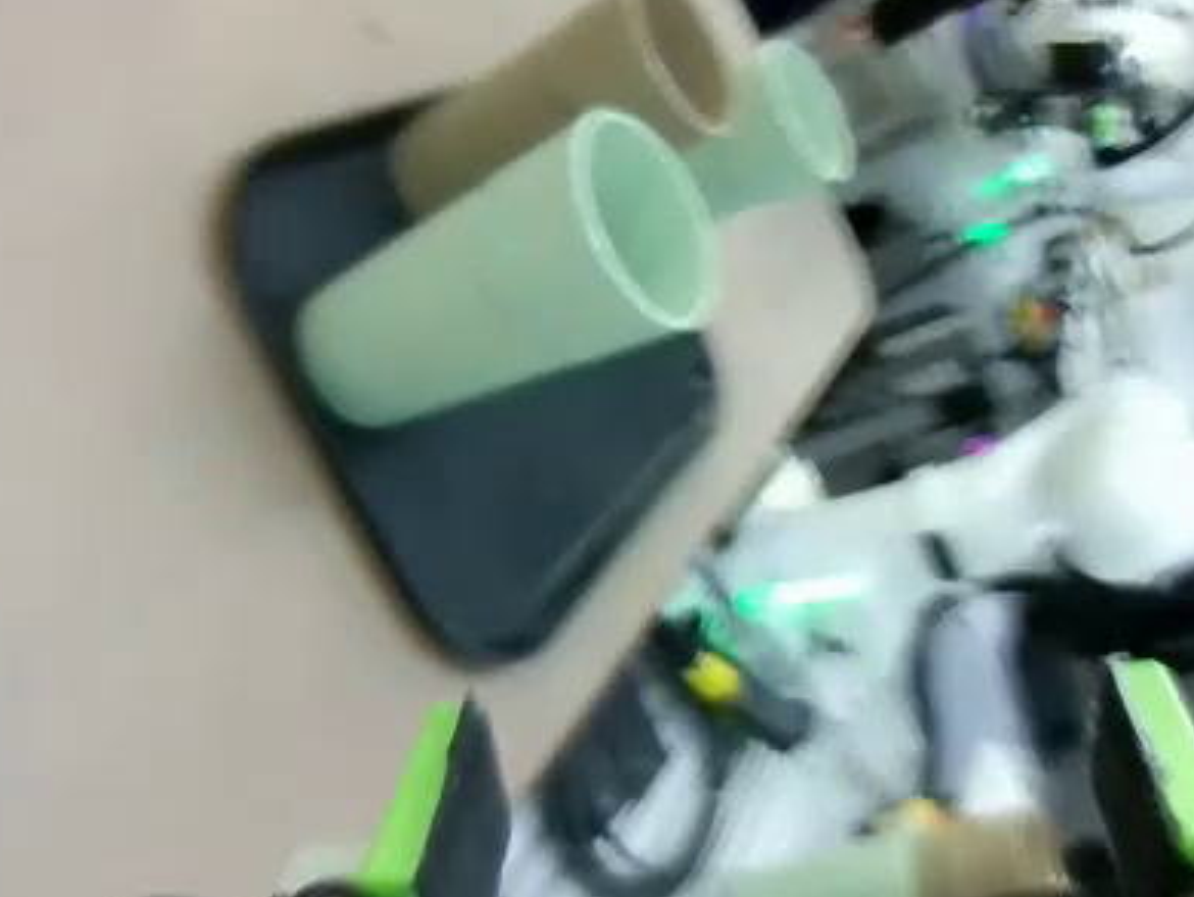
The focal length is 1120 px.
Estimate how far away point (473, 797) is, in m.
0.119
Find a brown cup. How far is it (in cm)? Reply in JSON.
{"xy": [638, 50], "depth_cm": 46.2}
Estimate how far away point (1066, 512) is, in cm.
89.3
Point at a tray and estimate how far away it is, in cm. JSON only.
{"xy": [497, 506], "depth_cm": 52.6}
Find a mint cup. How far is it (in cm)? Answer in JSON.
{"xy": [577, 255], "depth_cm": 37.6}
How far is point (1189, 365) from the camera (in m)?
2.375
